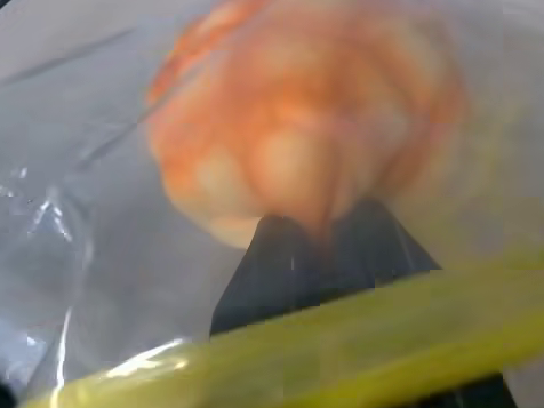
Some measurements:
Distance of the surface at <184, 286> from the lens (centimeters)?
Approx. 17.6 cm.
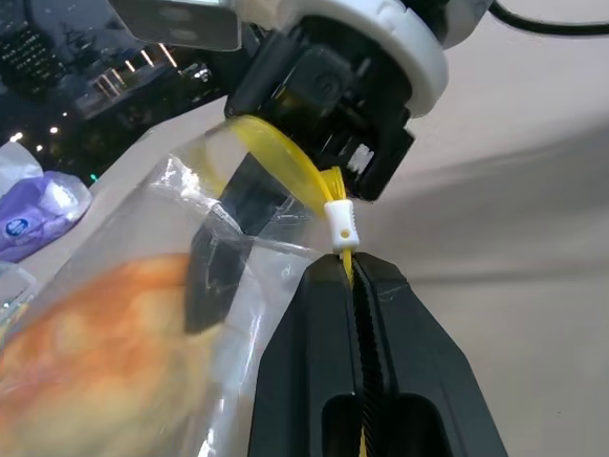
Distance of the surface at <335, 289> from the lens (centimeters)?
Approx. 7.6 cm.
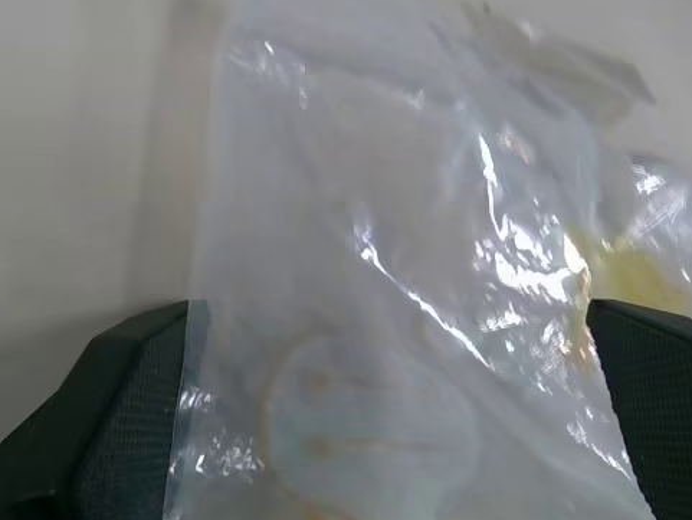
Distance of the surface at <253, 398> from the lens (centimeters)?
Approx. 9.7 cm.
